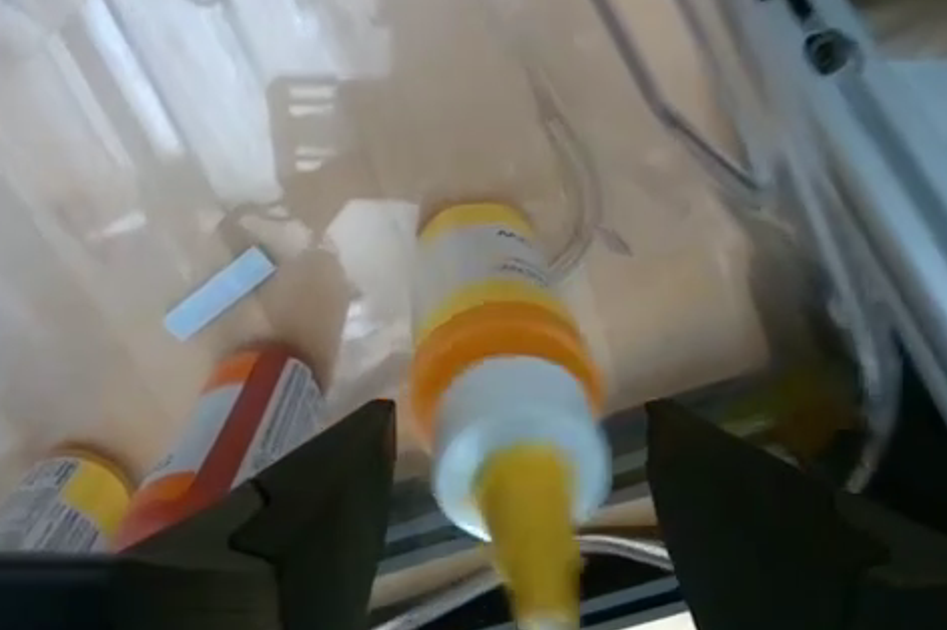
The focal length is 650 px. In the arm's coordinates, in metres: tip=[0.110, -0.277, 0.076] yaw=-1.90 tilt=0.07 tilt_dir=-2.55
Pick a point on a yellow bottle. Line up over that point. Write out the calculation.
Yellow bottle: pixel (506, 390)
Going straight down, the gripper lands at: (517, 428)
Error right in the image ≈ -0.003 m
Error up in the image ≈ 0.012 m
Image right, in the arm's axes = (cos(yaw), sin(yaw)) = (cos(-1.90), sin(-1.90)) = (-0.323, -0.946)
Image up, in the arm's axes = (-sin(yaw), cos(yaw)) = (0.946, -0.323)
Move = error right · image right + error up · image up = -0.003 · (-0.323, -0.946) + 0.012 · (0.946, -0.323) = (0.012, -0.001) m
New position = tip + move = (0.110, -0.277) + (0.012, -0.001) = (0.122, -0.278) m
Distance to move = √(0.012² + (-0.001)²) = 0.012 m
Lined up to begin with (within 0.02 m)? 0.012 < 0.02, so yes
